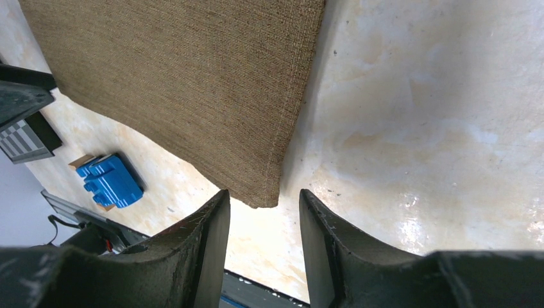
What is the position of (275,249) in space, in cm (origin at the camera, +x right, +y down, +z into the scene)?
(0.3, 8.0, 23.8)

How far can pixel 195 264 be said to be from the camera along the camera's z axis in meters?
0.076

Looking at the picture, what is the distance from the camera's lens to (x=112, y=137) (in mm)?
295

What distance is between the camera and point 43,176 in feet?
1.963

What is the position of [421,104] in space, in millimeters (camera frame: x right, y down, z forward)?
(61, -21, 113)

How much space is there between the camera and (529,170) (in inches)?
4.11

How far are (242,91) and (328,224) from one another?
3.62 inches

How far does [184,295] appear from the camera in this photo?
0.066 metres

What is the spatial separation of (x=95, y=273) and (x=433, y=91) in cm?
12.0

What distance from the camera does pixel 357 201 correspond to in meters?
0.159

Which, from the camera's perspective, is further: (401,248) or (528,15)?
(401,248)

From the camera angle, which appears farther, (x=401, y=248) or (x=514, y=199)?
(x=401, y=248)

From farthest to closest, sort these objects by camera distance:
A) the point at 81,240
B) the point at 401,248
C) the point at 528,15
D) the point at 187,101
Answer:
the point at 81,240, the point at 187,101, the point at 401,248, the point at 528,15

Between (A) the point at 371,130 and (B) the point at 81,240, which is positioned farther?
(B) the point at 81,240

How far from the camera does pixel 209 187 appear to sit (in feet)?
0.786

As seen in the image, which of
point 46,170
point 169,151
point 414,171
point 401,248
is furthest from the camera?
point 46,170

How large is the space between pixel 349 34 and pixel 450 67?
40mm

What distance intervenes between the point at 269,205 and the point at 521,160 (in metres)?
0.137

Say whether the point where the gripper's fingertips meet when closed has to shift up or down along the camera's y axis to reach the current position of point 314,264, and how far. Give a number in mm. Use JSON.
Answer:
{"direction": "down", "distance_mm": 19}

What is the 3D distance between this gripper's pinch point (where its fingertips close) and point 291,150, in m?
0.033

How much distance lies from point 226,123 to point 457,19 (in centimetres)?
12.6

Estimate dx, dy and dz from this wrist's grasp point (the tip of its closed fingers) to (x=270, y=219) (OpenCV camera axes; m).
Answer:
(0.003, 0.029, 0.068)

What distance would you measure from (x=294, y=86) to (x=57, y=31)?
8.56 inches

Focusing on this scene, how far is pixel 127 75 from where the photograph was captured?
0.675 feet

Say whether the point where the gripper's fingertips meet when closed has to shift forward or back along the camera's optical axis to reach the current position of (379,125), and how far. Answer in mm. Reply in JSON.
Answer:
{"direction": "back", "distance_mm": 22}

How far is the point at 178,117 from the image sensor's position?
0.200 meters

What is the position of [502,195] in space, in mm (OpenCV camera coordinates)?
(96, 17, 115)
